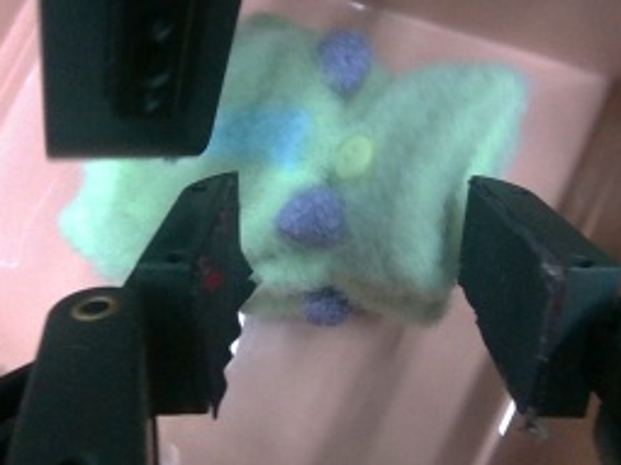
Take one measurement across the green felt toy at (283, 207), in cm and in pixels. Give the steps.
Actual span: about 7.3 cm
Opposite edges: (259, 312), (323, 34)
Span in pixels = sqrt((323 - 259)^2 + (312 - 34)^2) = 285 px
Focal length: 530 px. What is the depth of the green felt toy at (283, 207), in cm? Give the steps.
Depth = focal length * actual span / span in pixels = 530 * 7.3 / 285 = 13.6 cm
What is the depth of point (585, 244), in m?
0.075
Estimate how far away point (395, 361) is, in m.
0.156
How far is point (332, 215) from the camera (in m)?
0.124
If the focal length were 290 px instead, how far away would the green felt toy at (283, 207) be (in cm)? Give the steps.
Depth = focal length * actual span / span in pixels = 290 * 7.3 / 285 = 7.4 cm
